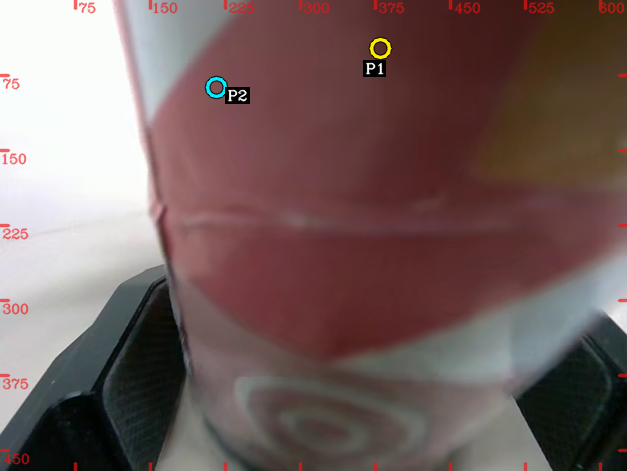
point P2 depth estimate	2.7 in.
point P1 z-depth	2.0 in.
